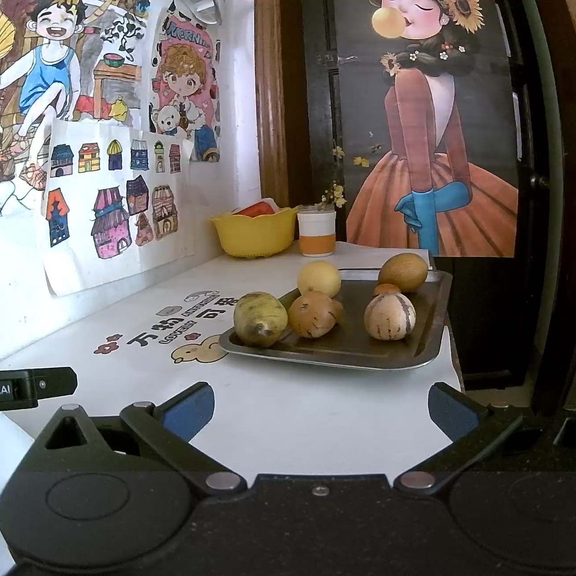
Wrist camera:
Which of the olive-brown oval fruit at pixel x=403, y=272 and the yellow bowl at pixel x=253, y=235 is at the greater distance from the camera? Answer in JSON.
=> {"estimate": "yellow bowl"}
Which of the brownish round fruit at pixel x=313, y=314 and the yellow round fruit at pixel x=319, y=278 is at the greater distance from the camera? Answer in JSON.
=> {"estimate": "yellow round fruit"}
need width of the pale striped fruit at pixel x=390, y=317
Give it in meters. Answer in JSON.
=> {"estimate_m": 0.047}
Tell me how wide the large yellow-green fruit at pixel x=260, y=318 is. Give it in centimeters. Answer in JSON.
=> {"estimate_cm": 5.0}
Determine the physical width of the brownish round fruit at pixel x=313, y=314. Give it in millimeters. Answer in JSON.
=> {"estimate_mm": 46}
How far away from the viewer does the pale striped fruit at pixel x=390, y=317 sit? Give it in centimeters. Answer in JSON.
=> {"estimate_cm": 29.0}
